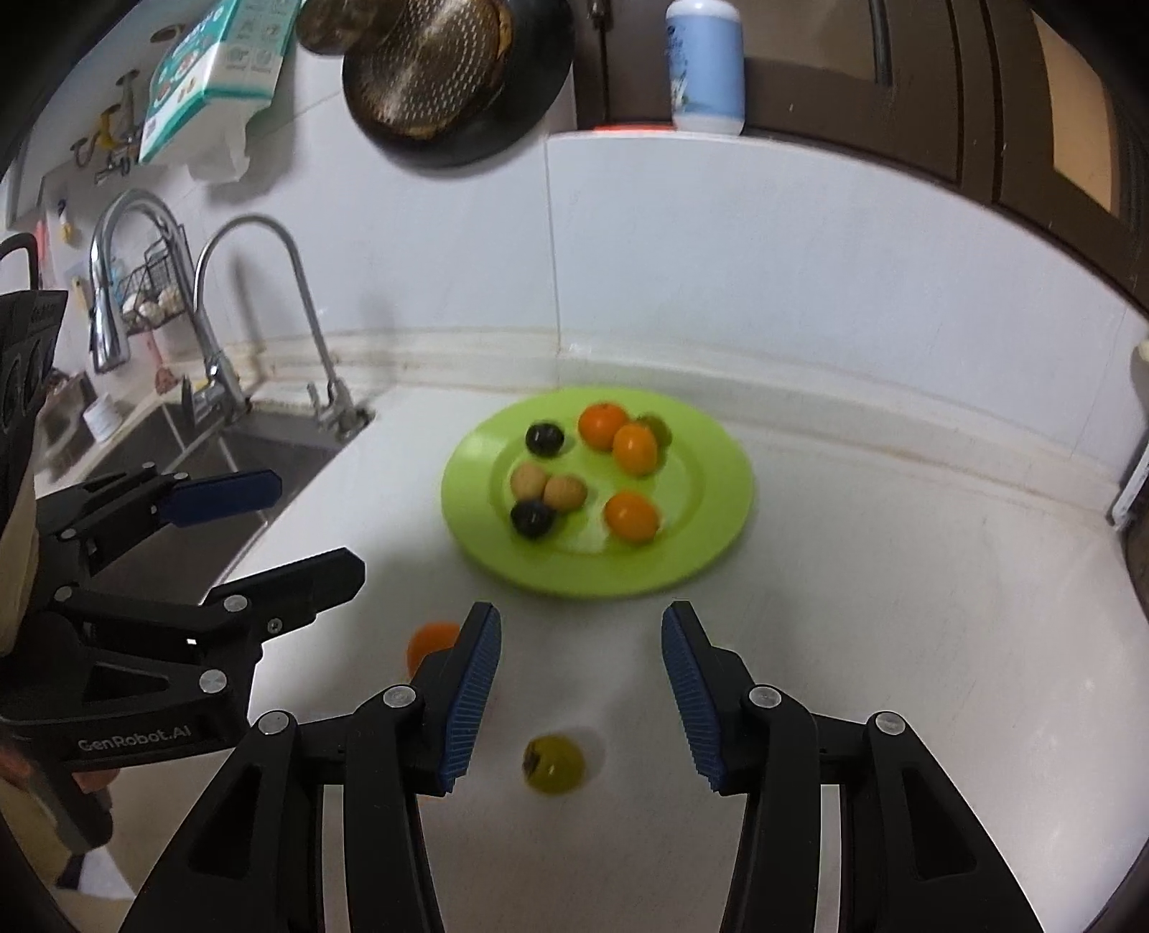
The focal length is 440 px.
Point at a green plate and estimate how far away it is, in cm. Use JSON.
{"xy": [700, 487], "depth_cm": 30.4}
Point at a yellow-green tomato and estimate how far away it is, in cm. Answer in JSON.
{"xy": [552, 759], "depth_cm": 16.3}
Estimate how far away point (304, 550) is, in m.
0.289
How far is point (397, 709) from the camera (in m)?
0.070
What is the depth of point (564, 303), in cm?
37.6
